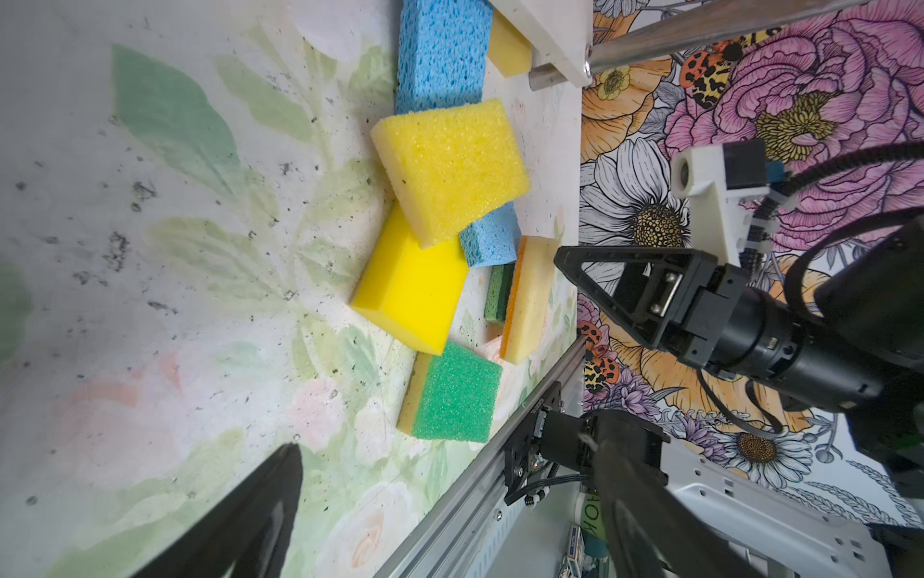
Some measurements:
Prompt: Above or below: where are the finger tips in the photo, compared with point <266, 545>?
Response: above

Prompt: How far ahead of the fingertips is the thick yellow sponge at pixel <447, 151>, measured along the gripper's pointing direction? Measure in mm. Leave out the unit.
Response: 145

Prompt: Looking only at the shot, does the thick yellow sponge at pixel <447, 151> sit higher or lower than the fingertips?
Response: higher

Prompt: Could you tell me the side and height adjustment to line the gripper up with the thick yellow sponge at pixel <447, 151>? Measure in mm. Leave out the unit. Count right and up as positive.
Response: [-3, 64]

